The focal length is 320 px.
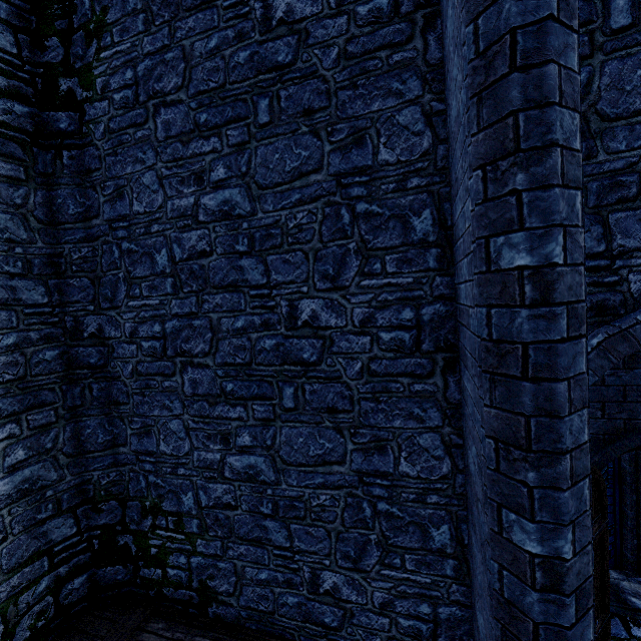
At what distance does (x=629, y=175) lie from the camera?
2.87m

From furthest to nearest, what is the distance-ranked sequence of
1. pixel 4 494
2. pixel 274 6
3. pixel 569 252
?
1. pixel 4 494
2. pixel 274 6
3. pixel 569 252

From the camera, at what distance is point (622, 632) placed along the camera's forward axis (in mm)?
4152

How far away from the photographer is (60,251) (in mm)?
4828

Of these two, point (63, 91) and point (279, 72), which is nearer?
point (279, 72)

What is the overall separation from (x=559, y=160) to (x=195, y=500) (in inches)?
215

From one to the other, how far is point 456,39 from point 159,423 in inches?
215

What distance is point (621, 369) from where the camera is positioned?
3549 mm

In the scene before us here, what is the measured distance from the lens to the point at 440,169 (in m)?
3.33

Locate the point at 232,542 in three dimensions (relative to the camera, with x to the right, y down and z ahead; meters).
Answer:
(-1.23, 3.12, 4.51)

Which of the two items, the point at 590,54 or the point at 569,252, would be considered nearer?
the point at 569,252

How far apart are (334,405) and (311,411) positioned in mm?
303

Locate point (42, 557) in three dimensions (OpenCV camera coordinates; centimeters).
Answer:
(-396, 338, 457)

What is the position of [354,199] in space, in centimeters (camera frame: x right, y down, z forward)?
(38, -136, 362)

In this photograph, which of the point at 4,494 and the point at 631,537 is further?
the point at 631,537

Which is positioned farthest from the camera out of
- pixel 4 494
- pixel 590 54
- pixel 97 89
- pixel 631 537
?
pixel 631 537

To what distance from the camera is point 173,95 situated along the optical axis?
4.24 metres

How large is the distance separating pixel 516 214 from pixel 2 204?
606 centimetres

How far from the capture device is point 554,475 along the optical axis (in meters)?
1.63

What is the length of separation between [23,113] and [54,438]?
4705 mm

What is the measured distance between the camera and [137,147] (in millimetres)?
4484

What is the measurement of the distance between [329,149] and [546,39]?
2.47 m

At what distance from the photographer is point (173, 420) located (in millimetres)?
4664
